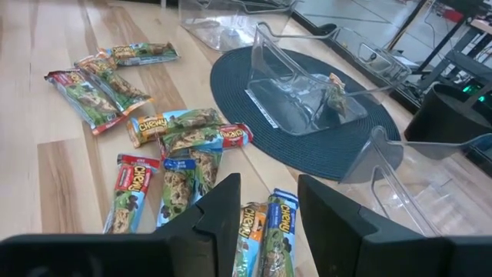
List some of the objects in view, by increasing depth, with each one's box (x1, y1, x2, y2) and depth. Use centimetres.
1. granola bar: [258, 189, 298, 277]; 23.4 cm
2. granola bar: [232, 202, 268, 277]; 25.1 cm
3. granola bar: [103, 155, 160, 234]; 25.5 cm
4. granola bar: [157, 159, 195, 227]; 26.9 cm
5. granola bar: [189, 149, 223, 202]; 28.0 cm
6. granola bar: [127, 108, 222, 148]; 29.9 cm
7. granola bar: [45, 69, 125, 135]; 30.8 cm
8. granola bar: [158, 123, 253, 160]; 32.8 cm
9. granola bar: [75, 52, 154, 115]; 34.2 cm
10. dark blue round placemat: [211, 47, 401, 180]; 38.6 cm
11. clear plastic bin: [335, 126, 492, 237]; 39.4 cm
12. clear plastic bin: [246, 23, 411, 135]; 40.3 cm
13. granola bar: [100, 42, 179, 65]; 40.4 cm
14. clear plastic bin: [179, 0, 297, 52]; 51.5 cm

